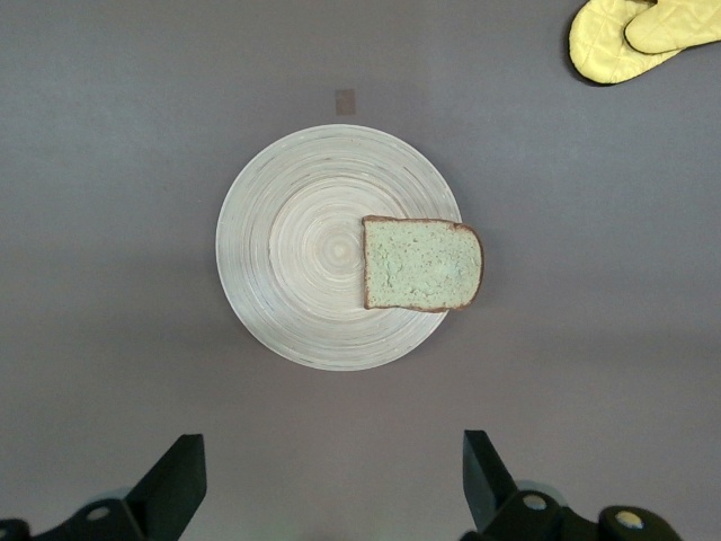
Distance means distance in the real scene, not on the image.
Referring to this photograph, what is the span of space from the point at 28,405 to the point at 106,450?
12.4 centimetres

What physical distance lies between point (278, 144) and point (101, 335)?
359mm

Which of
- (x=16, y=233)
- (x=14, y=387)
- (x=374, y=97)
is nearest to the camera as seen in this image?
(x=374, y=97)

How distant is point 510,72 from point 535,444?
0.493 metres

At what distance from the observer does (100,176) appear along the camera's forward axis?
55.0cm

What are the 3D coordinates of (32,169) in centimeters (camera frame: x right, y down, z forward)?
(-42.2, -13.4, 55.0)

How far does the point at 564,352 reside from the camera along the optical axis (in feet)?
1.915

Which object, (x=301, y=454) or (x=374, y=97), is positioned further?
(x=301, y=454)

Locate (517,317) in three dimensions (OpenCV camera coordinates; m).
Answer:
(0.203, 0.055, 0.577)

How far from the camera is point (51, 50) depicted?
1.712 ft

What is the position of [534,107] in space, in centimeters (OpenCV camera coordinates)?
(20.6, -20.3, 52.5)

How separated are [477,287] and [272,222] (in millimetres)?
261

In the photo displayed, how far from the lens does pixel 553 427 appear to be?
0.605 m

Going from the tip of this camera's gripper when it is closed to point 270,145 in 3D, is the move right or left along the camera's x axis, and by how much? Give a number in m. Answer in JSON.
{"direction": "left", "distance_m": 0.097}

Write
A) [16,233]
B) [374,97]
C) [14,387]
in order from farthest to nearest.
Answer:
[14,387], [16,233], [374,97]

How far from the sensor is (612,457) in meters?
0.611

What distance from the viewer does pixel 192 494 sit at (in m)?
0.140

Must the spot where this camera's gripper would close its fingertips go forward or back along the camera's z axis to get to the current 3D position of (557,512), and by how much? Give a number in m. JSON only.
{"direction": "back", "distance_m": 0.064}

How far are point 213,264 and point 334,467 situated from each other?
1.089 ft

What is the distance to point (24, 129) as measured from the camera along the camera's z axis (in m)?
0.540

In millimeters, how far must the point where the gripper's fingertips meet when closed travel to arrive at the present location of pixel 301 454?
503

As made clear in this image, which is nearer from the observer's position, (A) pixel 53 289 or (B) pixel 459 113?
(B) pixel 459 113

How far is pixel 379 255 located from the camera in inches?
20.94

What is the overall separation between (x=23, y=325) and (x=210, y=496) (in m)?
0.354

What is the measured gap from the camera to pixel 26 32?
20.42 inches

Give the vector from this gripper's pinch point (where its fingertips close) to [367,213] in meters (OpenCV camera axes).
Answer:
(0.015, -0.139, 0.380)

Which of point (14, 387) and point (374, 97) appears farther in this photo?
point (14, 387)
